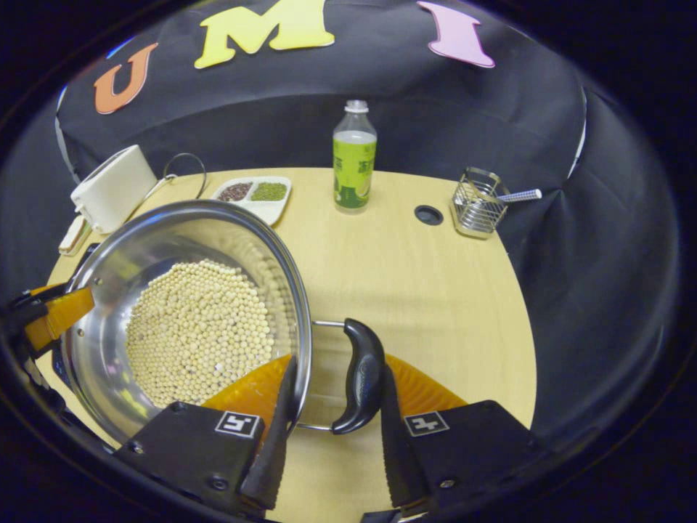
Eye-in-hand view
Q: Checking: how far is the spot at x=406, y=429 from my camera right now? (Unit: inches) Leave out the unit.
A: 2.4
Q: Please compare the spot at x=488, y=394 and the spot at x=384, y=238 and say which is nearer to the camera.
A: spot at x=488, y=394
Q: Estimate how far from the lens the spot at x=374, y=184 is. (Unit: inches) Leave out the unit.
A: 18.6
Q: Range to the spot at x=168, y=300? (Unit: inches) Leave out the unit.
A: 7.7
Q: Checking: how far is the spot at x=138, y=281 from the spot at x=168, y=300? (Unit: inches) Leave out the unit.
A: 2.1
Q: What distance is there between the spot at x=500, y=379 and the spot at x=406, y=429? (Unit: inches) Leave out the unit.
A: 10.9
